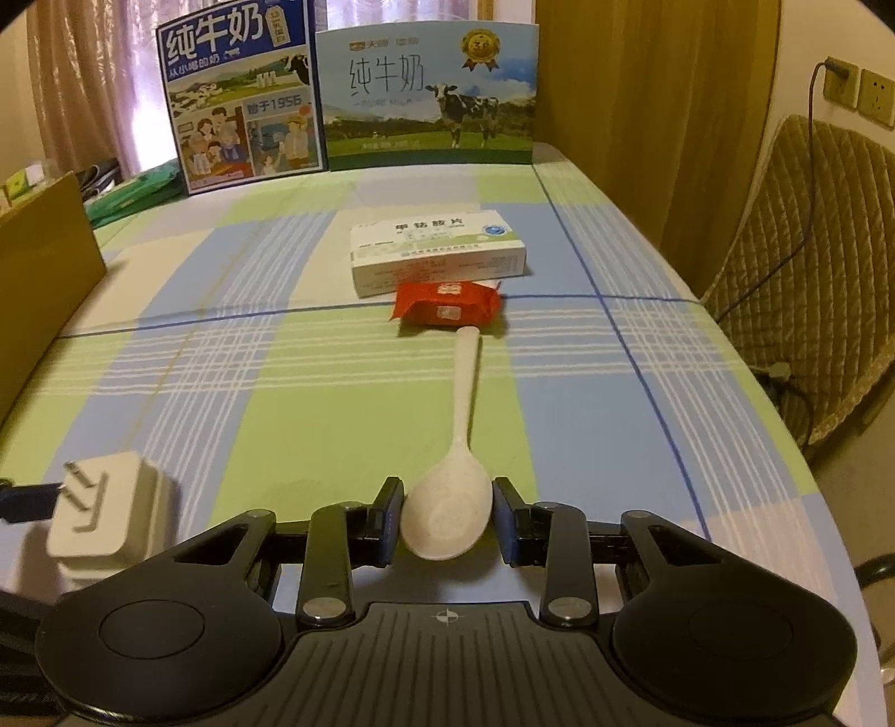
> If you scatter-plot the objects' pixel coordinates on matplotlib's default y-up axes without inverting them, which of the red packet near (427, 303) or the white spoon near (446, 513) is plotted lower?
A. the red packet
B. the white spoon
A. the red packet
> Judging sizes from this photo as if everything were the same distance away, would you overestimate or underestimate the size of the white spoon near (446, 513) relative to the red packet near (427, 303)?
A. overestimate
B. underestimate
A. overestimate
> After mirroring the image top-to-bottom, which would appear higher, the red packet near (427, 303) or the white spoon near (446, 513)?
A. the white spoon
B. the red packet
A. the white spoon
